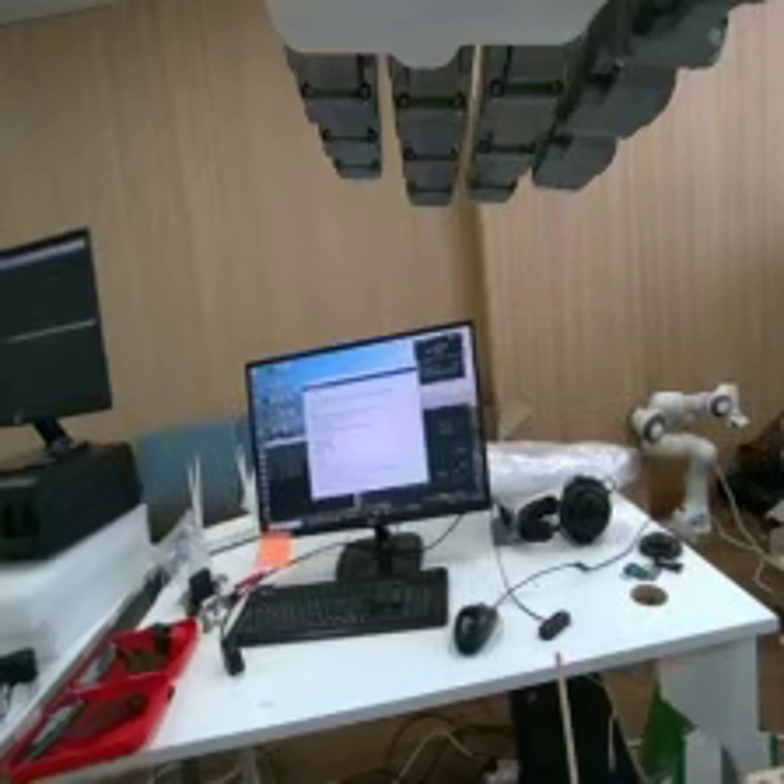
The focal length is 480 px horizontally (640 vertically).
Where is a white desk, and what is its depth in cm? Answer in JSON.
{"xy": [523, 603], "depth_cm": 90.0}
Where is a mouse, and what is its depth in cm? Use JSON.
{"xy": [474, 628], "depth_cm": 81.1}
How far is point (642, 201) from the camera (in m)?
2.576
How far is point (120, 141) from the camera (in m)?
2.628
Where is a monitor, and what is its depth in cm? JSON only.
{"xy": [369, 428], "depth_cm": 110.1}
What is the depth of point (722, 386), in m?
2.538
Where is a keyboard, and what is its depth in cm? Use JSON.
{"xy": [344, 607], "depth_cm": 96.3}
